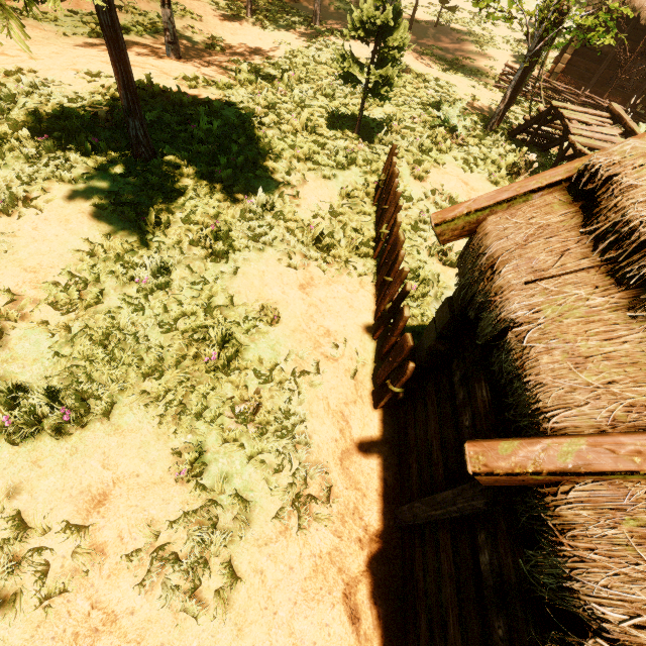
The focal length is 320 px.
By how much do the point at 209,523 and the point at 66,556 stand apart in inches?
53.5

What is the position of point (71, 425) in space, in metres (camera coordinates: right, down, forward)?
(-2.93, 1.19, 3.75)

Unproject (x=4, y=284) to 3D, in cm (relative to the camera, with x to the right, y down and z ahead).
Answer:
(-447, -55, 453)

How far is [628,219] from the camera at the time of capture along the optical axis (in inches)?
76.3

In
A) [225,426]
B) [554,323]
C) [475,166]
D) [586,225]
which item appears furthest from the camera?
[475,166]

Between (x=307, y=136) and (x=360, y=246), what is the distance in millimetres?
3751

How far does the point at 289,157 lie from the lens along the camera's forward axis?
7695 mm

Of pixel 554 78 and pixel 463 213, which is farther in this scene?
pixel 554 78

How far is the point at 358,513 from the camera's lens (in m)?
4.37

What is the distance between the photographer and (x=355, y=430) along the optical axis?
5.01 meters

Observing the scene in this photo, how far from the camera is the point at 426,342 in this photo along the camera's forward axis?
3.91 m

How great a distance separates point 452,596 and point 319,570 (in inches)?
59.4

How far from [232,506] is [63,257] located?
14.6ft

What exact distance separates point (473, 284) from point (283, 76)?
1244 centimetres

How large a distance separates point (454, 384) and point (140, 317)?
172 inches

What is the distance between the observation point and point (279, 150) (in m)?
7.52

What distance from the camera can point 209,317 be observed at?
5.16 m

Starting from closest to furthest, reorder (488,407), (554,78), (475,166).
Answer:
1. (488,407)
2. (475,166)
3. (554,78)

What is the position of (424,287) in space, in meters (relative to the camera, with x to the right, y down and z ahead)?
(2.10, -0.74, 6.67)

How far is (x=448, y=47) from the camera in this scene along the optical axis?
1973 centimetres

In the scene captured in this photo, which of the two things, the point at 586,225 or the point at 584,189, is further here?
the point at 584,189

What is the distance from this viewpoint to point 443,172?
8914 millimetres

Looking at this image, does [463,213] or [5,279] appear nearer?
[463,213]
